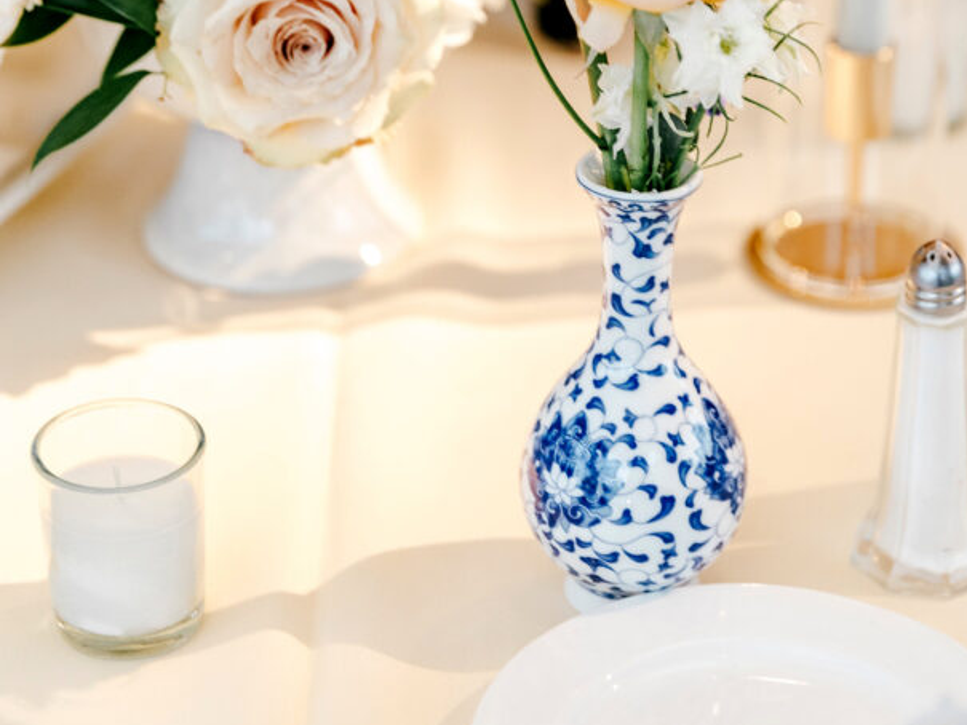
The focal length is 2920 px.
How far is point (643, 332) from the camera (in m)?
0.822
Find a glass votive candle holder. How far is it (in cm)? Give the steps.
Position in the image: (123, 522)
Edge pixels: (117, 401), (130, 650)
Size in the image = √((130 − 117)² + (650 − 401)²) = 249 px
True size ≈ 7.0 cm
Distance from the camera = focal length × true size / size in the image = 2920 × 7.0 / 249 = 82.1 cm
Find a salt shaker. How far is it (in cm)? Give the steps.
Position in the image: (932, 446)
Edge pixels: (926, 593), (939, 240)
Size in the image = √((939 − 926)² + (593 − 240)²) = 353 px
True size ≈ 10.3 cm
Distance from the camera = focal length × true size / size in the image = 2920 × 10.3 / 353 = 85.2 cm
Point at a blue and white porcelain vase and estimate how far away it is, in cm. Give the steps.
Position in the image: (633, 427)
Edge pixels: (630, 593), (636, 194)
Size in the image = √((636 − 630)² + (593 − 194)²) = 399 px
True size ≈ 11.2 cm
Distance from the camera = focal length × true size / size in the image = 2920 × 11.2 / 399 = 82.0 cm
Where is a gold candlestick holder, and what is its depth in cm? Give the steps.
Position in the image: (849, 224)
Edge pixels: (830, 305), (870, 56)
Size in the image = √((870 − 830)² + (305 − 56)²) = 252 px
True size ≈ 8.9 cm
Distance from the camera = focal length × true size / size in the image = 2920 × 8.9 / 252 = 103.1 cm
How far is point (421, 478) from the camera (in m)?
0.909
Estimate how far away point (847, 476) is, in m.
0.908
